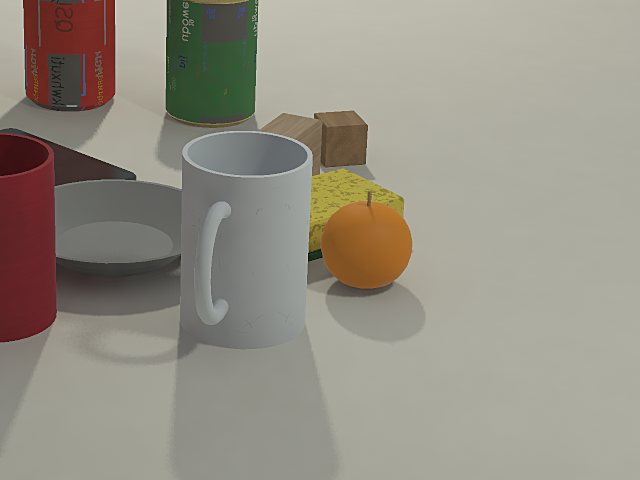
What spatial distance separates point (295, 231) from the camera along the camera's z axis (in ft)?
3.43

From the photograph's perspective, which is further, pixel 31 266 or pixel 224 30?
pixel 224 30

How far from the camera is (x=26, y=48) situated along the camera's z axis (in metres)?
1.43

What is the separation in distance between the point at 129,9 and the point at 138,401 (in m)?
0.79

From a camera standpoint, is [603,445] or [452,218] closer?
[603,445]

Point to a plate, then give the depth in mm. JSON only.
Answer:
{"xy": [117, 226], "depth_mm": 1212}

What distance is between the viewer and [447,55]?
1.62 m

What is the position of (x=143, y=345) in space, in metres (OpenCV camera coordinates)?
(-0.108, 0.064, 1.059)

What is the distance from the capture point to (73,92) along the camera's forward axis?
142.2cm

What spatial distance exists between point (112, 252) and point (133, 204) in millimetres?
67

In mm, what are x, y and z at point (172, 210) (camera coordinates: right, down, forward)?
(-103, -21, 1219)

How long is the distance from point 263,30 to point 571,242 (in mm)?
533

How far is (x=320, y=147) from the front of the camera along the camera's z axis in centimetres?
130.7

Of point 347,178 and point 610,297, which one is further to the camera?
point 347,178

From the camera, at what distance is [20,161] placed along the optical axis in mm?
1082

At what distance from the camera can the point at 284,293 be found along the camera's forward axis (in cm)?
105.6

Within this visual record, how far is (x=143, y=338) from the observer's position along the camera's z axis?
106.7 centimetres

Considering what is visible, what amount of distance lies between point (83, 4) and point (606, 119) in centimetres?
44.9
